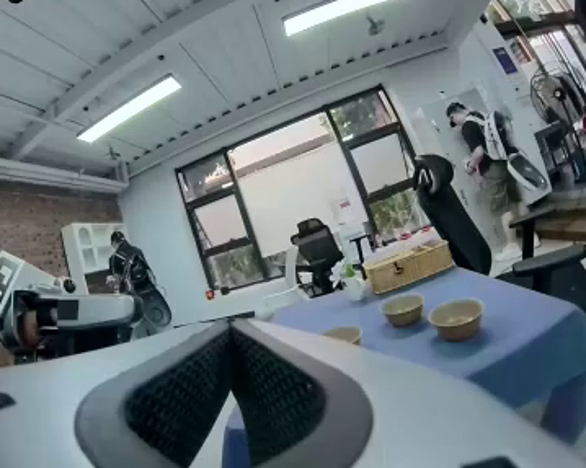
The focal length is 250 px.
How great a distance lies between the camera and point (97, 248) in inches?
103.73

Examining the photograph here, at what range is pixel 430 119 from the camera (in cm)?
271.5

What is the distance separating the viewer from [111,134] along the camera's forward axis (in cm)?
249.2

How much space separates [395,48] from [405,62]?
254 millimetres

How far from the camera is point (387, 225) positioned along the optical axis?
11.834ft

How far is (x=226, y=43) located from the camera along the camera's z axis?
1.92m

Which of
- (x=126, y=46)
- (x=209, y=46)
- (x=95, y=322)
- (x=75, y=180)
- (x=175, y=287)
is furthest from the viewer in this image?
(x=175, y=287)

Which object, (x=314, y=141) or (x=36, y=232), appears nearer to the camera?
(x=36, y=232)

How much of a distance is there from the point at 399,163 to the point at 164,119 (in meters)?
3.41

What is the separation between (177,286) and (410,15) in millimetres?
5073

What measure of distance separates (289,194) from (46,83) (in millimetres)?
3320

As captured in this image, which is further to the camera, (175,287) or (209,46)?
(175,287)

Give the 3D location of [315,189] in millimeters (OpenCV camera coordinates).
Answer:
(349, -647, 3666)

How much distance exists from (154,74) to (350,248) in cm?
293.3

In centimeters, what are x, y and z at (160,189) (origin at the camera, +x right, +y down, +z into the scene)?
(-218.0, -71.6, 364.1)

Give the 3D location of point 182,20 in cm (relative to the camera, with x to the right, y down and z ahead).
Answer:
(-75.9, -162.4, 132.2)

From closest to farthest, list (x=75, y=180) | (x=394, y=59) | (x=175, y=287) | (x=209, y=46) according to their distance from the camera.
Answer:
(x=209, y=46) → (x=75, y=180) → (x=394, y=59) → (x=175, y=287)

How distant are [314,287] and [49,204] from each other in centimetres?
369.9

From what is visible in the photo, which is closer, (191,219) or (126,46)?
(126,46)

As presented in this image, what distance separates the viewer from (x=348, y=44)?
2.65 m

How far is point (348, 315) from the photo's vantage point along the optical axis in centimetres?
82.1

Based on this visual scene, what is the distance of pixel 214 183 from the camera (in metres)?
3.77

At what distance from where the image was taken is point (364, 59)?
3.03 metres
